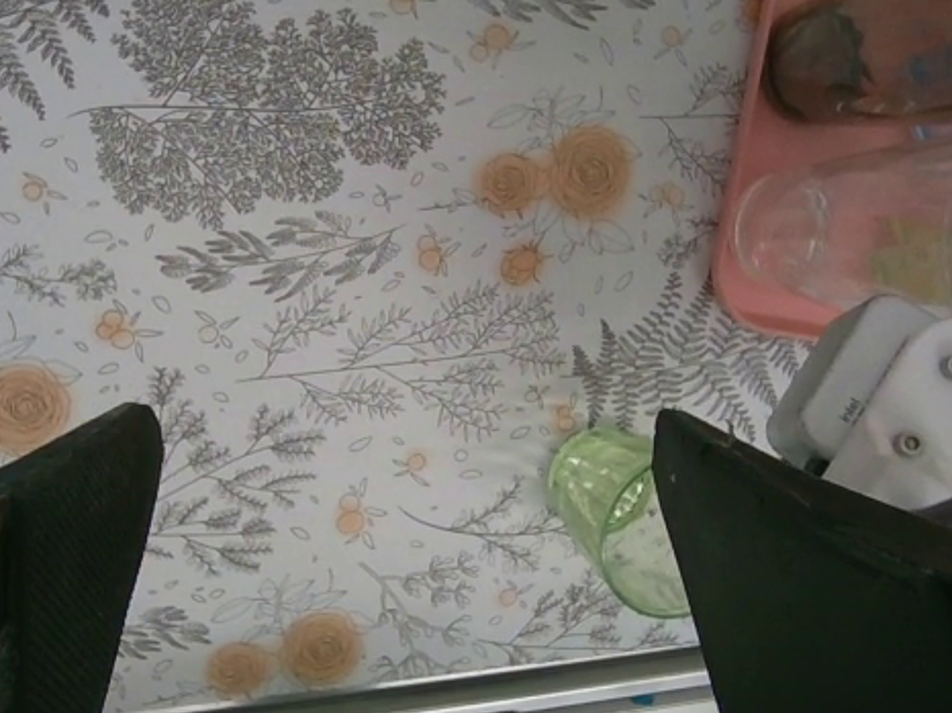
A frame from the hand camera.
Along the gripper's pointing direction, the salmon-pink tray seen at 746,297 lies ahead of the fingertips by 19.6 centimetres.
In this image, the salmon-pink tray seen at 746,297 sits on the gripper's right.
